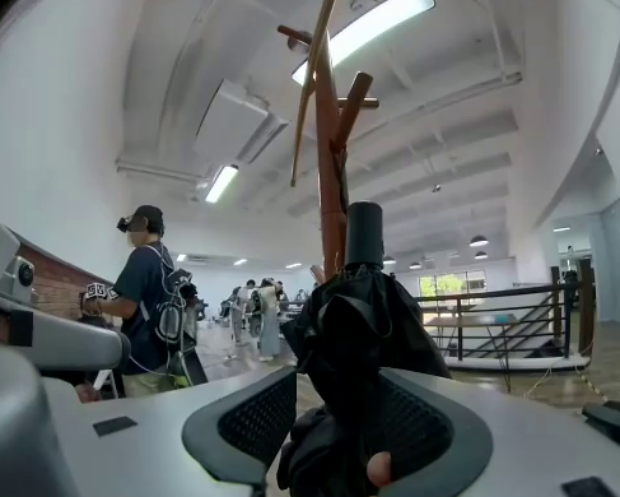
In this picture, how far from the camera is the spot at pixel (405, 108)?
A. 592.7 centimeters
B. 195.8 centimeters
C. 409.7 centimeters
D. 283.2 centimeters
B. 195.8 centimeters
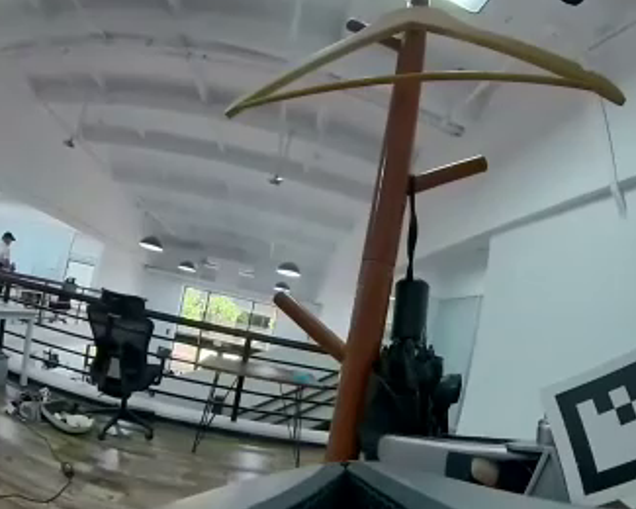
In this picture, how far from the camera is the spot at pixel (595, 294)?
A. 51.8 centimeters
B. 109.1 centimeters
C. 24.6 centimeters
B. 109.1 centimeters
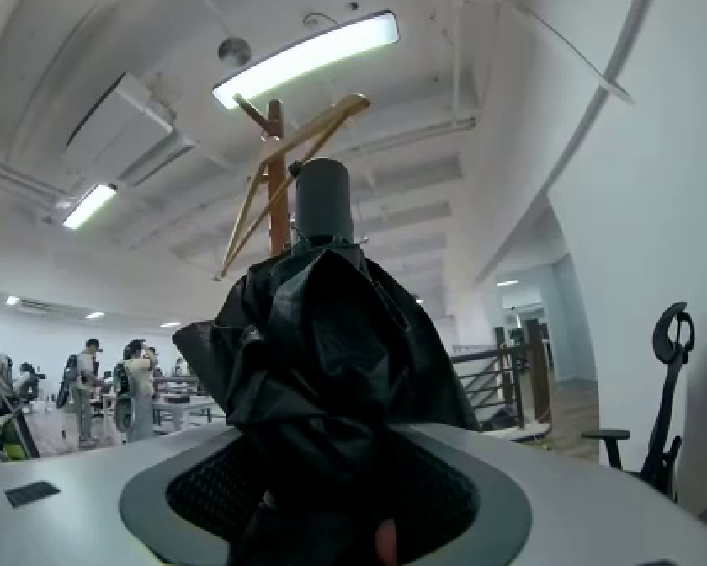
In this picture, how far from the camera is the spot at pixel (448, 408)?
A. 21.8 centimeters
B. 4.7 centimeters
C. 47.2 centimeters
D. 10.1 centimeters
D. 10.1 centimeters
